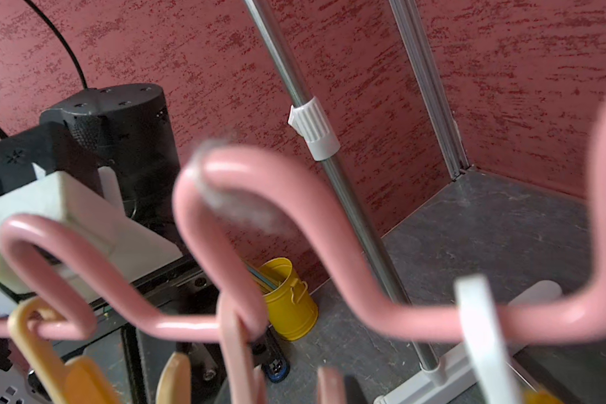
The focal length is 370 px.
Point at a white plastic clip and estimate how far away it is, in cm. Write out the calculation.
Location: (309, 121)
Endpoints: (300, 106), (327, 158)
Apparent size = √((327 - 300)² + (158 - 106)²) = 59 px
Physical size ≈ 5.0 cm
Depth = focal length · physical size / apparent size = 370 · 5.0 / 59 = 31.4 cm
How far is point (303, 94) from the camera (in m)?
0.317
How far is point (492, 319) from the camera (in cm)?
6.5
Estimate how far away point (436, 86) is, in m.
0.813
